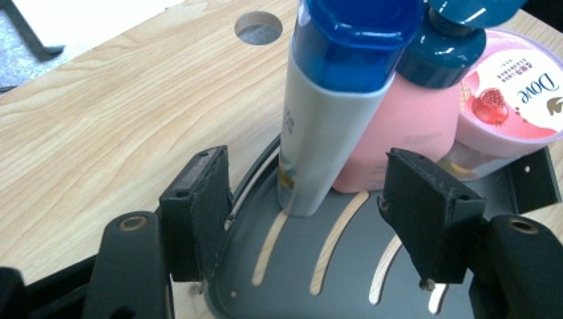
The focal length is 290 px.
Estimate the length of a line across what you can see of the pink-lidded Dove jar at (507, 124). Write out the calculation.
Physical size ≈ 9.6 cm
Endpoints: (494, 171), (531, 40)
Size in pixels = sqrt((531 - 494)^2 + (171 - 40)^2) = 136 px
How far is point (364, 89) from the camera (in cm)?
9.5
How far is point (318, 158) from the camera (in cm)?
13.7
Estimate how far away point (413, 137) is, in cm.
15.1
